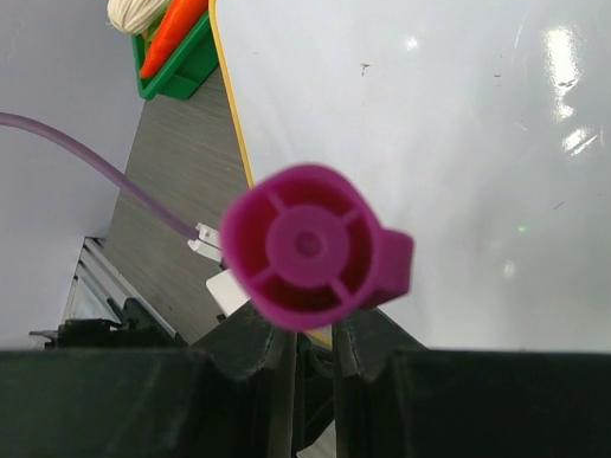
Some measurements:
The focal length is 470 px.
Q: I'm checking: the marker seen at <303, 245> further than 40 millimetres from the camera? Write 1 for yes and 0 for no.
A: 1
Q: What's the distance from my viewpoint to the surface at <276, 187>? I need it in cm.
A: Looks like 6.7 centimetres.
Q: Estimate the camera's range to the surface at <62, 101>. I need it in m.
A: Its depth is about 0.710 metres.
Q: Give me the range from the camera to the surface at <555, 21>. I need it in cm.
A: That's 15.2 centimetres.
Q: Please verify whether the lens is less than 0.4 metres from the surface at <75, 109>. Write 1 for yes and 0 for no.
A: 0
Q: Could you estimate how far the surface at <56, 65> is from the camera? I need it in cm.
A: 68.8 centimetres or so.
